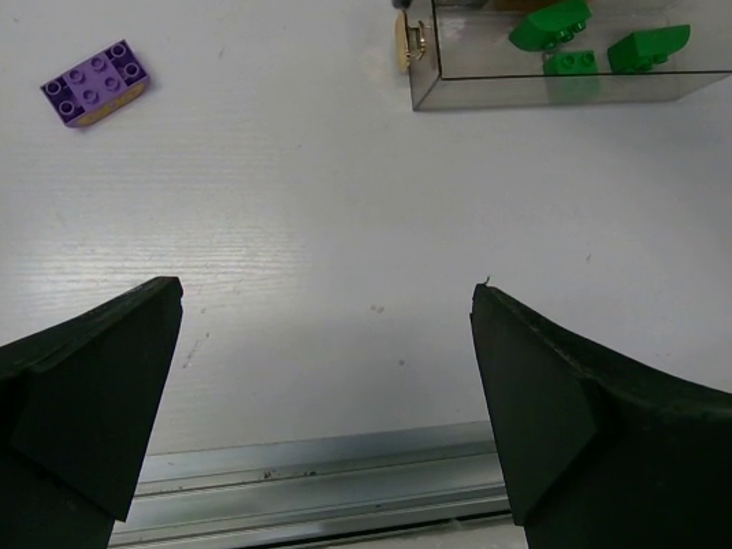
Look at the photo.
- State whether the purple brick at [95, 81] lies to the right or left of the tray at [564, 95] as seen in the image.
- left
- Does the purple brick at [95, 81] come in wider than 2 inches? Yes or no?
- no
